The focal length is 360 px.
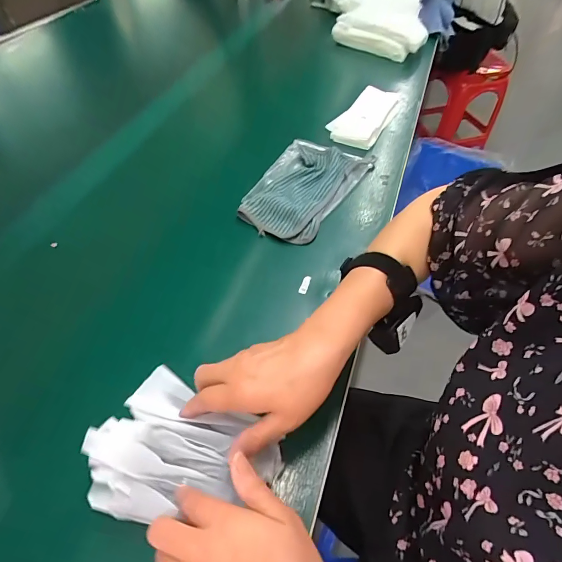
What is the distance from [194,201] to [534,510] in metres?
1.404

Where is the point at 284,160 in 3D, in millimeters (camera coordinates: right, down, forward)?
(6, -205, 617)

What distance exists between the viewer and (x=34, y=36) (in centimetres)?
174.9

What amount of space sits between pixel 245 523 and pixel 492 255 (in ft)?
0.888

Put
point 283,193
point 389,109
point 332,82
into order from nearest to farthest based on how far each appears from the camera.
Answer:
point 283,193 < point 389,109 < point 332,82

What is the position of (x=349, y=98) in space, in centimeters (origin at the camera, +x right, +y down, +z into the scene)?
(21.4, -56.9, 113.1)

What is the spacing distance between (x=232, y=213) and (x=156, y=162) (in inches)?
13.25

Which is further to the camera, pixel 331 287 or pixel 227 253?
pixel 227 253

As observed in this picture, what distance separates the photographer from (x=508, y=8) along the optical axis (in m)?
1.854

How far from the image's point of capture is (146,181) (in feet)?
4.541

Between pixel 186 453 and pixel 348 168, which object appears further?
pixel 348 168

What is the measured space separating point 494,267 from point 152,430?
12.64 inches

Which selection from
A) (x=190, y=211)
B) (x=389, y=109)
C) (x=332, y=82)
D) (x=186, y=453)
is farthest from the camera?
(x=190, y=211)

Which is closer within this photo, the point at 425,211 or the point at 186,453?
the point at 186,453

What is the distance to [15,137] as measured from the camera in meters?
2.246

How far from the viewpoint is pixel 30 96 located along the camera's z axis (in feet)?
6.722

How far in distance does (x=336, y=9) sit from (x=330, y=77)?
0.163 meters

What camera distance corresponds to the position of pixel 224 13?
124.2 cm

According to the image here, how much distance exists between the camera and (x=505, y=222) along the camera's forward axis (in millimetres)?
279

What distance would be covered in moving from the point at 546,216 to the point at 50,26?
226.4cm

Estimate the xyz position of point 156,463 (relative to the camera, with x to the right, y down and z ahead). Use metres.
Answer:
(-0.107, 0.156, 0.311)

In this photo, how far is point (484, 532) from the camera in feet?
0.644

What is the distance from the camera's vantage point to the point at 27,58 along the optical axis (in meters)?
1.830
